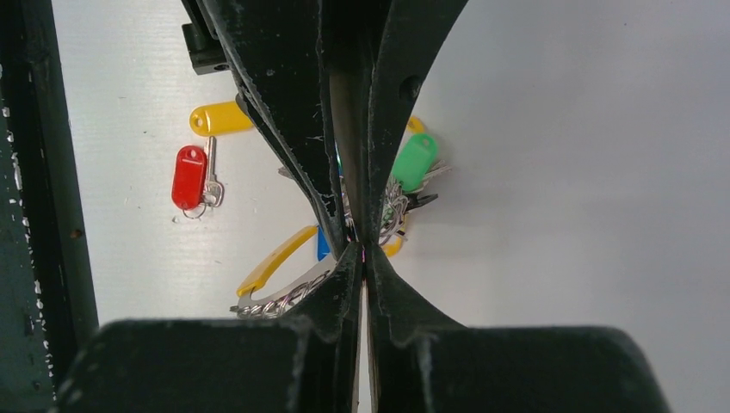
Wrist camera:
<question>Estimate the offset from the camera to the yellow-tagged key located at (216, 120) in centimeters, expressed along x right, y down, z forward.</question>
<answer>(-11.1, -6.3, 26.9)</answer>
